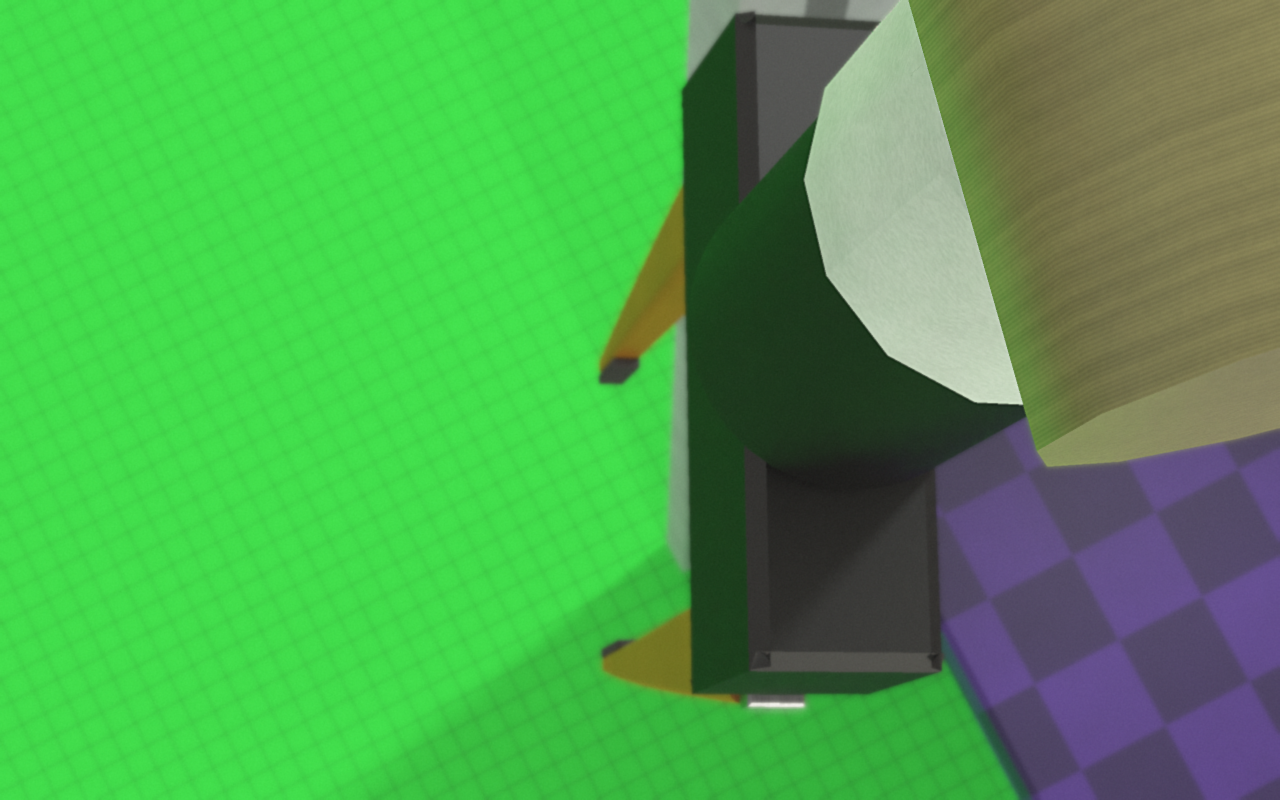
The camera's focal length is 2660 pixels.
### So how far away from us is point (x=1014, y=240) in this picture?
[a] 23 centimetres
[b] 15 centimetres
[a]

### Please identify which of point (x=754, y=13) and point (x=266, y=190) is nearest the camera.
[a] point (x=266, y=190)
[b] point (x=754, y=13)
[b]

### Checking: how far is point (x=1173, y=372) from my camera right now?
[a] 10 centimetres
[b] 21 centimetres
[b]

